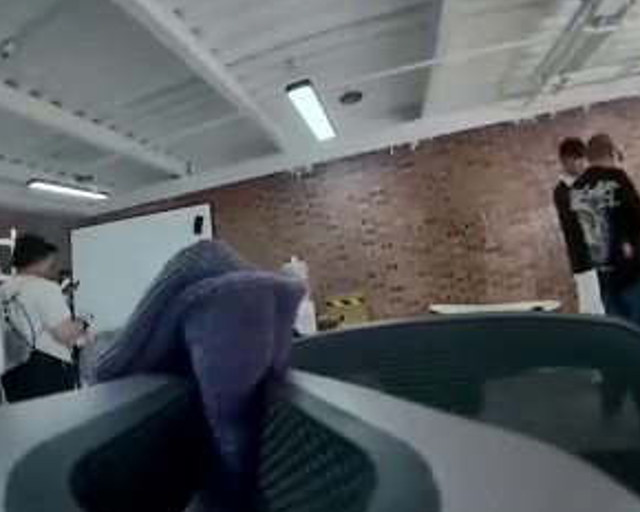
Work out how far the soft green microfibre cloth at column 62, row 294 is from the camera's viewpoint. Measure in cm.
No soft green microfibre cloth in view, so I can't say.
How far does the camera sit from the spot at pixel column 135, row 338 in cm?
The distance between the camera and the spot at pixel column 135, row 338 comes out to 8.8 cm.
At which pixel can you see the cloth, and how far away, in cm?
column 219, row 396, 9.2 cm
